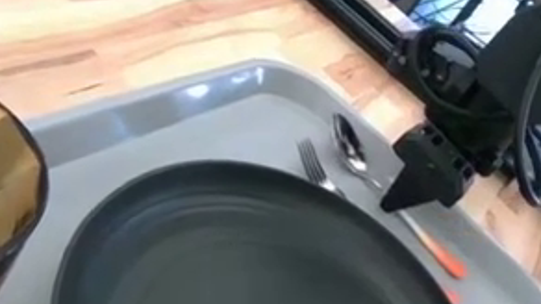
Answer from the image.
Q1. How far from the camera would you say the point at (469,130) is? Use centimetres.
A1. 39.6

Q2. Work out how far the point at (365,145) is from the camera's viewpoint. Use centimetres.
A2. 53.7

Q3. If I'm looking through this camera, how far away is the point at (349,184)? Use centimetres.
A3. 49.6

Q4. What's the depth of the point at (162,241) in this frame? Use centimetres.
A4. 35.1

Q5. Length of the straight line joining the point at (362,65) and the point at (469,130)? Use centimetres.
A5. 27.9

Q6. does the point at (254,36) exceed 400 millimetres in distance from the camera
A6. Yes

